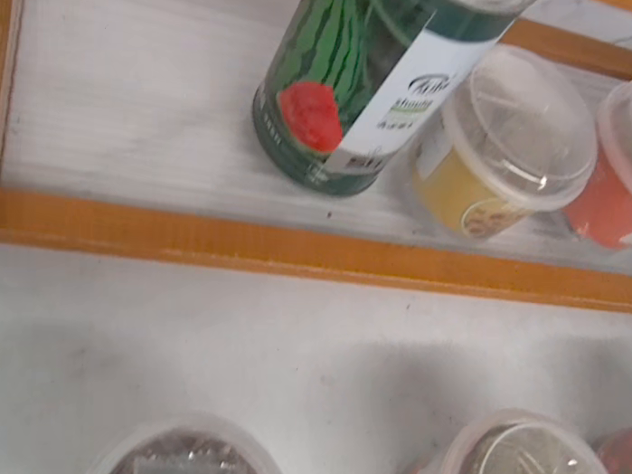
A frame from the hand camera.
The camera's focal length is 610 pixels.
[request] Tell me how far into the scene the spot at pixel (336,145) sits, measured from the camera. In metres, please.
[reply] ~0.270 m
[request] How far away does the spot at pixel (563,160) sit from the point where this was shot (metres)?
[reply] ~0.287 m
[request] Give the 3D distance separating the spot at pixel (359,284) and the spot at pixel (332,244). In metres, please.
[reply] ~0.023 m
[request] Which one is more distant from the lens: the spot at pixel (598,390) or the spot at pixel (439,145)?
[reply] the spot at pixel (598,390)
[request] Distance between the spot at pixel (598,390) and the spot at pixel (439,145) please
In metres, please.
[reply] ~0.166 m
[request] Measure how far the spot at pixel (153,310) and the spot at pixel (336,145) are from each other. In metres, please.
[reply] ~0.104 m
